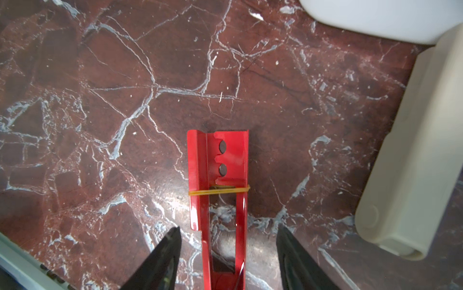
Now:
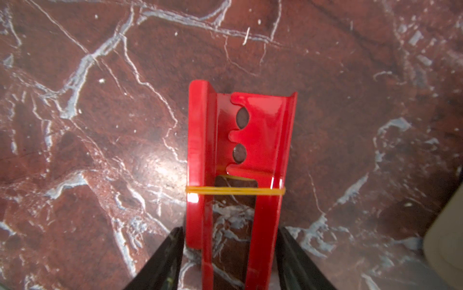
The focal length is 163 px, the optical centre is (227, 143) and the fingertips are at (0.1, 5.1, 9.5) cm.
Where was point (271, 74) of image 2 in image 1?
[238, 117]
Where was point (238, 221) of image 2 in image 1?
[226, 217]
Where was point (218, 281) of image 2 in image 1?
[216, 263]
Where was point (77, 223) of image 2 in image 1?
[118, 230]
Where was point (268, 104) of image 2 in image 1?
[236, 137]
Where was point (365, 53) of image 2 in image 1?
[294, 98]
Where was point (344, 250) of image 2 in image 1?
[302, 231]
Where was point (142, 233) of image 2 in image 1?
[163, 233]
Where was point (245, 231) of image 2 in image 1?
[232, 224]
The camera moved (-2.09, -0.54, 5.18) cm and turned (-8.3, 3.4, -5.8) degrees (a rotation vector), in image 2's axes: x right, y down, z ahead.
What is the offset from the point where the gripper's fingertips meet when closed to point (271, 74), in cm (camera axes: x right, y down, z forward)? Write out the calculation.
Match in image 1: (238, 117)
Lens distortion: small
With the camera's turn undone = (238, 117) rotated by (8.3, -3.4, 5.8) degrees = (232, 93)
Shift in x = 232 - 271 = -39 px
Pixels from centre = 232 - 227 = 5 px
Depth = (focal length * move right - pixels from centre * move ahead) / shift = (163 * (-2.09) - 5 * 5.18) / (-39) = (-340.67 - 25.9) / (-39) = -366.57 / (-39) = 9.4 cm
Right of the camera ~ 2.5 cm
Down from the camera ~ -3.7 cm
From the fingertips = (right, down, depth) - fingertips = (2.5, -3.7, 9.4) - (0.1, 5.1, 9.5) = (2.4, -8.8, -0.1) cm
Between the fingers? no
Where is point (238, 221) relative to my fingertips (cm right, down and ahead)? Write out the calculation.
Match in image 1: (226, 217)
Lens distortion: small
With the camera's turn undone = (226, 217) rotated by (8.3, -3.4, 5.8) degrees = (211, 189)
Shift in y = 189 - 221 = -32 px
Pixels from centre = 189 - 143 = 46 px
Depth = (focal length * move down - pixels from centre * move ahead) / shift = (163 * (-0.54) - 46 * 5.18) / (-32) = (-88.02 - 238.28) / (-32) = -326.3 / (-32) = 10.2 cm
Right of the camera ~ 0.7 cm
Down from the camera ~ 4.6 cm
From the fingertips = (right, down, depth) - fingertips = (0.7, 4.6, 10.2) - (0.1, 5.1, 9.5) = (0.6, -0.5, 0.7) cm
Between the fingers? maybe
